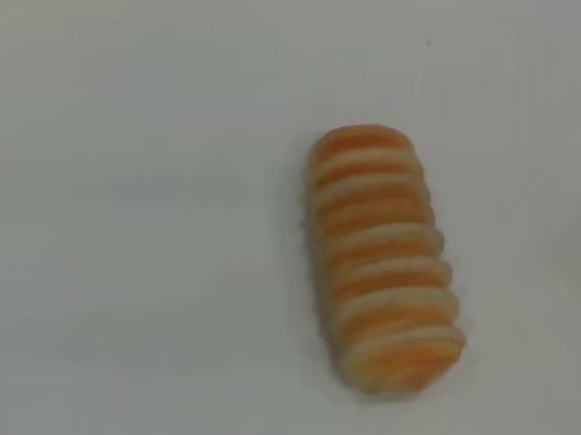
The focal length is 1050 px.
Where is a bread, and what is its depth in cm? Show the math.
Pixel: (384, 257)
Opposite edges: (352, 127), (405, 394)
Size in pixels = sqrt((405 - 352)^2 + (394 - 127)^2) = 272 px
True size: about 14.6 cm
Distance = focal length * true size / size in pixels = 1050 * 14.6 / 272 = 56.4 cm
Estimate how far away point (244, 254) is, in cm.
55.9
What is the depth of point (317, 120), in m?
0.597
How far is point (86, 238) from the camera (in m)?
0.559
